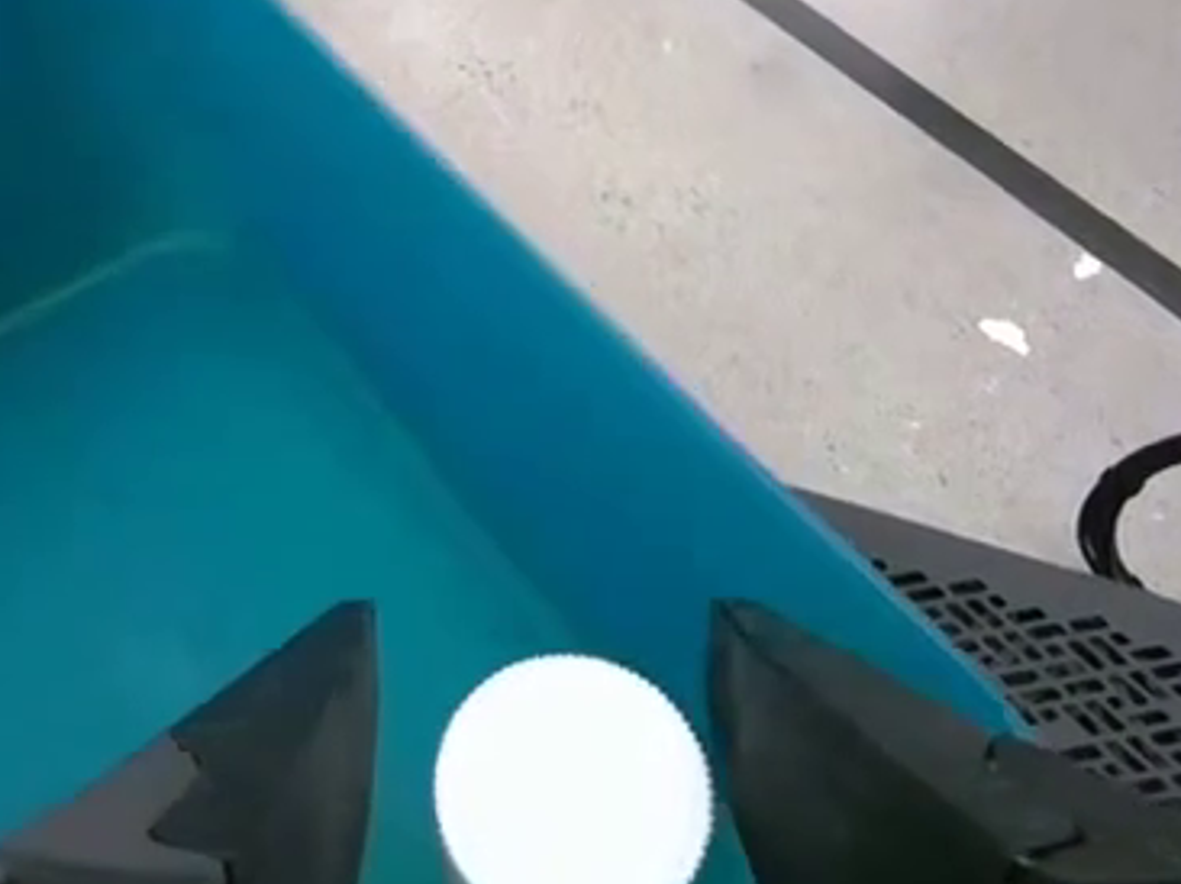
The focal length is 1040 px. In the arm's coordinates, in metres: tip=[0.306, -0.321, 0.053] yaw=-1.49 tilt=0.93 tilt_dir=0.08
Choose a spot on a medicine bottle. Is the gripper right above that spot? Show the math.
Medicine bottle: pixel (572, 798)
Where the gripper would land: (510, 790)
Offset right in the picture ≈ 0.001 m
Offset up in the picture ≈ -0.019 m
Picture right, in the arm's axes = (cos(yaw), sin(yaw)) = (cos(-1.49), sin(-1.49)) = (0.081, -0.997)
Picture up, in the arm's axes = (-sin(yaw), cos(yaw)) = (0.997, 0.081)
Move = offset right × picture right + offset up × picture up = 0.001 × (0.081, -0.997) + (-0.019) × (0.997, 0.081) = (-0.019, -0.003) m
Goal = tip + move = (0.306, -0.321) + (-0.019, -0.003) = (0.287, -0.324) m
Distance to move = √((-0.019)² + (-0.003)²) = 0.019 m
Lined up (within 0.02 m)? 0.019 < 0.02, so yes
